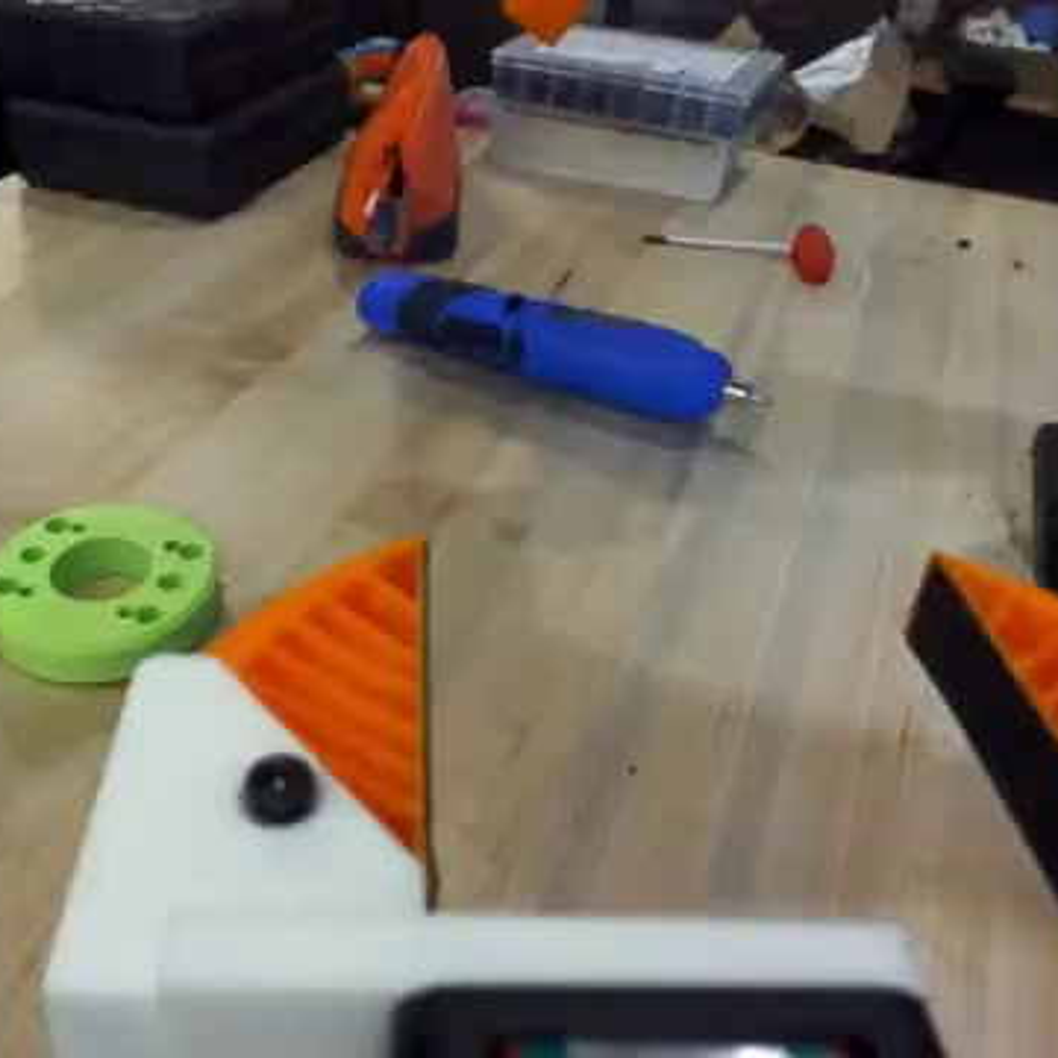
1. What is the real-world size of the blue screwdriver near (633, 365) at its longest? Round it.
22 cm.
